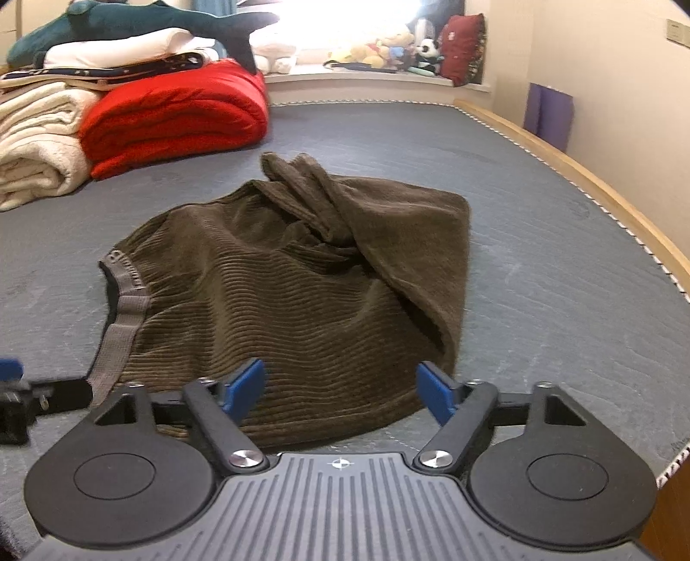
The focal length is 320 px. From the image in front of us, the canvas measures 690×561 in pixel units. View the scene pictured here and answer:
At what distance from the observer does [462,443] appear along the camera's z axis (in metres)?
0.063

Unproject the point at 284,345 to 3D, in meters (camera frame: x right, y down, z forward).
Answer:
(-0.058, 0.058, 0.321)

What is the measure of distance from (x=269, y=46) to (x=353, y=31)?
0.502 meters

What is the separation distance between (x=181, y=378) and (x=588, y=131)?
1.525 meters

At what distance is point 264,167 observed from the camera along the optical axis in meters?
0.576

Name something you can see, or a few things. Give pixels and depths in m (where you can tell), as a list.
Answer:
- plush shark (129,21)
- folded red quilt (172,116): 0.715 m
- pants (301,281): 0.382 m

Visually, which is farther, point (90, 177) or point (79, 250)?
point (90, 177)

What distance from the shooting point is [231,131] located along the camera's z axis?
31.54 inches

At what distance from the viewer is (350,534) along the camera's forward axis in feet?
0.128

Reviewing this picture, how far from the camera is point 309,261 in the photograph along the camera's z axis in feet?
1.368

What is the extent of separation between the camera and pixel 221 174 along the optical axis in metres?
0.718

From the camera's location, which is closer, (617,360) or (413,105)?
(617,360)

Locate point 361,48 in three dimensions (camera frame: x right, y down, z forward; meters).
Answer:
(0.092, -1.175, 1.301)

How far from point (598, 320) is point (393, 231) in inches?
12.99

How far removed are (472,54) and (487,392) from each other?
1.611 metres

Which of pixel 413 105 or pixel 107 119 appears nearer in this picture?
pixel 107 119

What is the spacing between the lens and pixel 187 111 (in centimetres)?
71.2

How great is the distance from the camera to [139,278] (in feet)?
1.340
